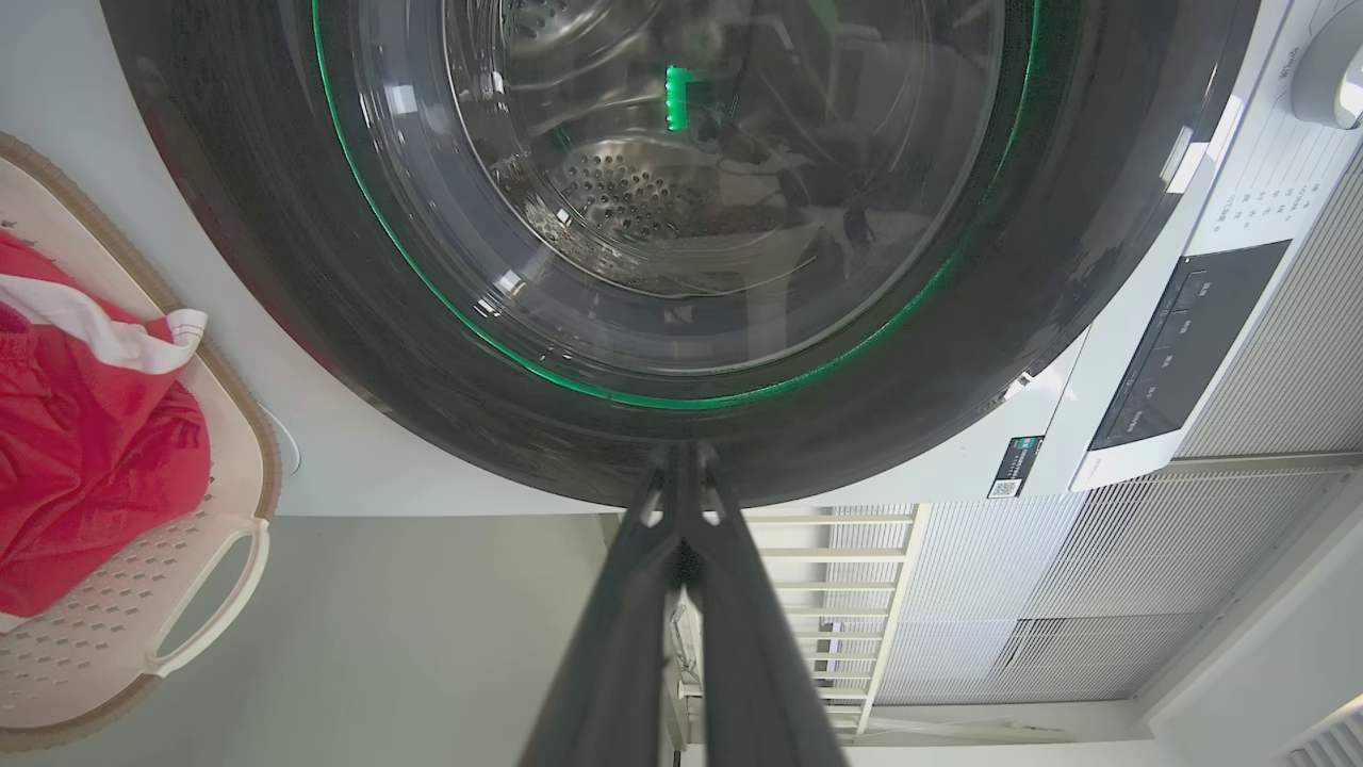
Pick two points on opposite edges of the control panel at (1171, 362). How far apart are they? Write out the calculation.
Physical size ≈ 14.9 cm
Edges: (1123, 445), (1237, 250)
Size in pixels = √((1237 − 1123)² + (445 − 250)²) = 226 px
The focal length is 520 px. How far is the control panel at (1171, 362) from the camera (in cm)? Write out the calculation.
Depth = focal length × physical size ÷ size in pixels = 520 × 14.9 ÷ 226 = 34.3 cm
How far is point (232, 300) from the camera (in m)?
0.315
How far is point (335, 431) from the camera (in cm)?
37.6
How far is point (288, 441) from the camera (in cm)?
38.1
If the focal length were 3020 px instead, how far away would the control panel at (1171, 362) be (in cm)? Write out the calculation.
Depth = focal length × physical size ÷ size in pixels = 3020 × 14.9 ÷ 226 = 199.1 cm
